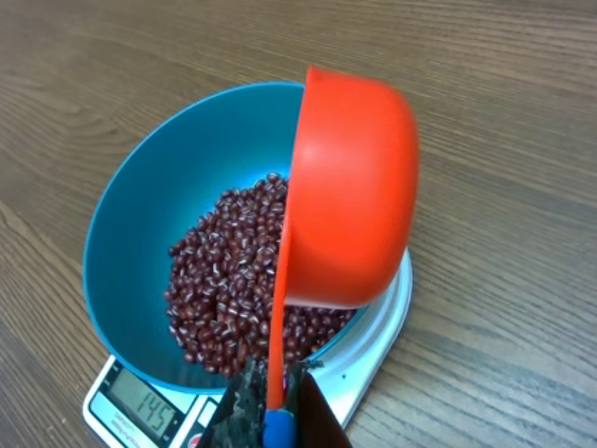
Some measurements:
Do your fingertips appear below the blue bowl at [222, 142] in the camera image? Yes.
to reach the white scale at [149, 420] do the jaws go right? no
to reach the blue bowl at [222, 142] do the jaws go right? no
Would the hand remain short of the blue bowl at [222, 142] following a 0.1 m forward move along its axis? yes
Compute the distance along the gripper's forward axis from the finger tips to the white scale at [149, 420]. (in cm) Around 13.5 cm forward.
